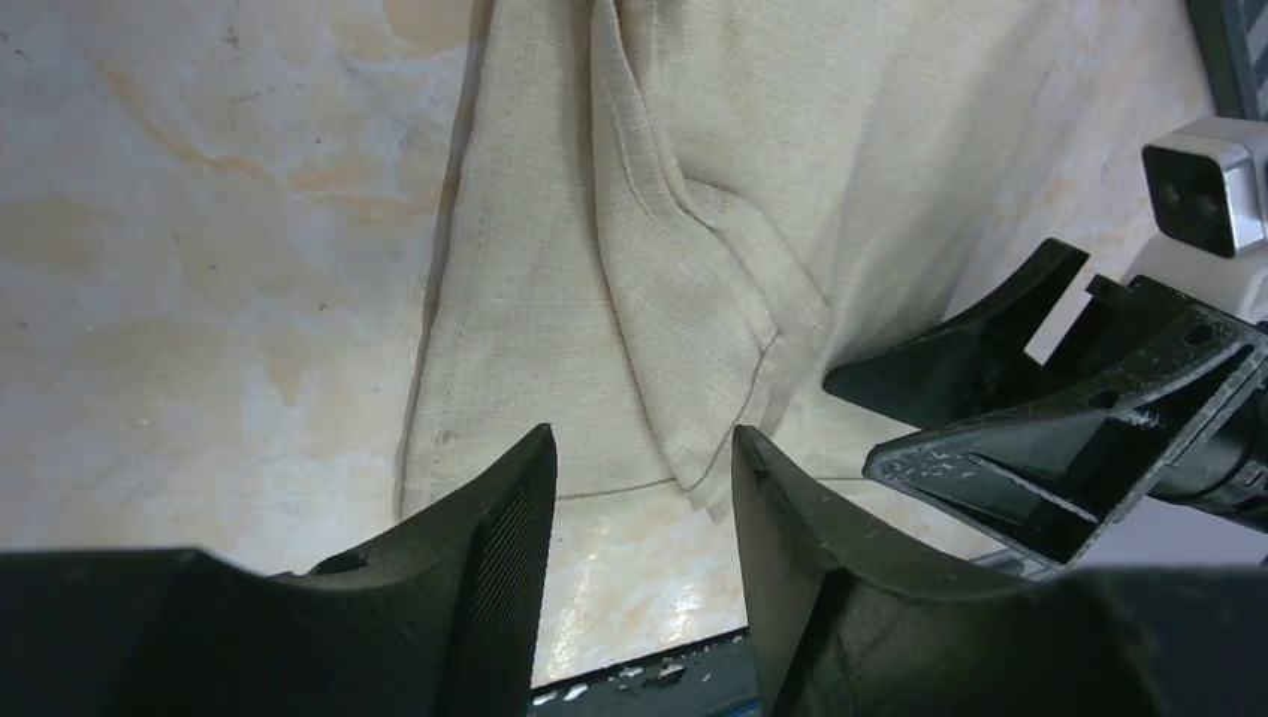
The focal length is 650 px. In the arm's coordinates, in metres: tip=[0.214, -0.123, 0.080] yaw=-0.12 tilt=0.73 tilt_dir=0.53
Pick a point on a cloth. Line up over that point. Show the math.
Cloth: pixel (737, 168)
Where the gripper would land: (515, 341)
Error right in the picture ≈ 0.082 m
Error up in the picture ≈ 0.045 m
Picture right, in the arm's axes = (cos(yaw), sin(yaw)) = (cos(-0.12), sin(-0.12)) = (0.993, -0.120)
Picture up, in the arm's axes = (-sin(yaw), cos(yaw)) = (0.120, 0.993)
Move = error right × picture right + error up × picture up = 0.082 × (0.993, -0.120) + 0.045 × (0.120, 0.993) = (0.087, 0.035) m
Target = tip + move = (0.214, -0.123) + (0.087, 0.035) = (0.301, -0.088) m
Length of the move = √(0.087² + 0.035²) = 0.094 m
Already lined up (within 0.02 m)? 0.094 ≥ 0.02, so no
